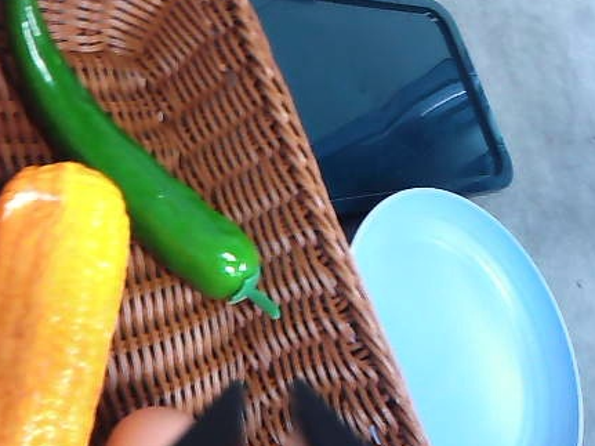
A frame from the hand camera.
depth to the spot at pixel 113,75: 0.306 meters
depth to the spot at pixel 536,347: 0.434 meters
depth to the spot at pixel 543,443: 0.403 meters
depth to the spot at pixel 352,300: 0.269 meters
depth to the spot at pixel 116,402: 0.245 meters
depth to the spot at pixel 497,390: 0.405 meters
